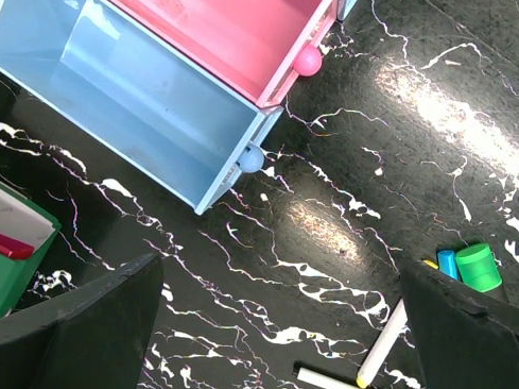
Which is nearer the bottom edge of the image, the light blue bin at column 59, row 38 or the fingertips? The fingertips
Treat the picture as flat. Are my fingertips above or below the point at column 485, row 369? Above
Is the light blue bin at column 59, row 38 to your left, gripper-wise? Yes
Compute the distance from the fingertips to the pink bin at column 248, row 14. Approx. 212 millimeters
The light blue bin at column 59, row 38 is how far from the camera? Approx. 302 millimeters
